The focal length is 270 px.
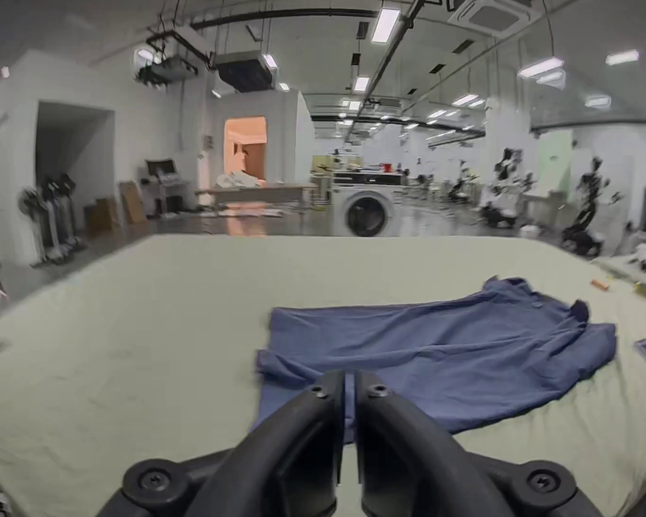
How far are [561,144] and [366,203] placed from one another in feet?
15.896

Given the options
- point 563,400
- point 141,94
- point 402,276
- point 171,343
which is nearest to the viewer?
point 563,400

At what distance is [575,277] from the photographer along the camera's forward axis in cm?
64.8

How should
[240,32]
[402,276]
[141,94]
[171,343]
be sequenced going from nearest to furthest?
[171,343], [402,276], [141,94], [240,32]

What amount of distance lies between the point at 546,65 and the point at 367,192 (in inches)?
201.91

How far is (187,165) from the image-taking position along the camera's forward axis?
600.4 cm

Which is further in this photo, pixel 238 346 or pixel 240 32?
pixel 240 32

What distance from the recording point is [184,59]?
14.686 ft

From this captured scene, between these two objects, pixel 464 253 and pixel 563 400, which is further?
pixel 464 253

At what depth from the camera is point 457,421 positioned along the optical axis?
10.25 inches

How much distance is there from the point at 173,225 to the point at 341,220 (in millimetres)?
3740

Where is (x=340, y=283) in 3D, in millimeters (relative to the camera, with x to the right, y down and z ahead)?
(43, 62, 674)

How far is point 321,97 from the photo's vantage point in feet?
26.437

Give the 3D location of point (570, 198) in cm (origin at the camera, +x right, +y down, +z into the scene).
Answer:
(453.6, -112.0, 347.3)

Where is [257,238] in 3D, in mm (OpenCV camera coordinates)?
(-274, -83, 1100)

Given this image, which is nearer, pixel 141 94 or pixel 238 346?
pixel 238 346

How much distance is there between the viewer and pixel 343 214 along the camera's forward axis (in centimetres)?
221.1

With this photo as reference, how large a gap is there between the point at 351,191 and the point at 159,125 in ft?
18.887

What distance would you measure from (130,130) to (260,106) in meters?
3.373

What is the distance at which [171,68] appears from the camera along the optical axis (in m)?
4.348

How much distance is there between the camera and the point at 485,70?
573.9 cm

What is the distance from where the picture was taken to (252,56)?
15.136 feet

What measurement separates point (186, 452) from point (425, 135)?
917.6 cm
